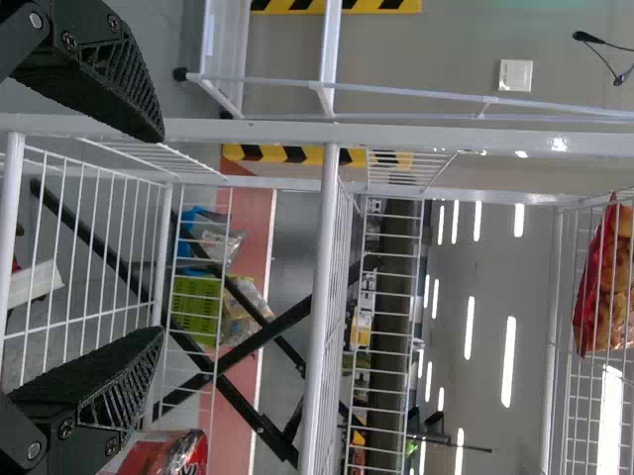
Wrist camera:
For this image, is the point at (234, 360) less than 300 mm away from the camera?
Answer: no
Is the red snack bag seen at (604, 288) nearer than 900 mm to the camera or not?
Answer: yes
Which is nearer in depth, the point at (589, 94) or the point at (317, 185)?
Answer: the point at (317, 185)
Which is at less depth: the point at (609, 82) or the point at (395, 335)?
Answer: the point at (395, 335)
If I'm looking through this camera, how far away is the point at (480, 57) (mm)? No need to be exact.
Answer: 1498 mm
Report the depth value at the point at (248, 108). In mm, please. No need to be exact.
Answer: 1635 mm
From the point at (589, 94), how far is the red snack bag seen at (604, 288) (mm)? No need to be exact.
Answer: 1381 mm
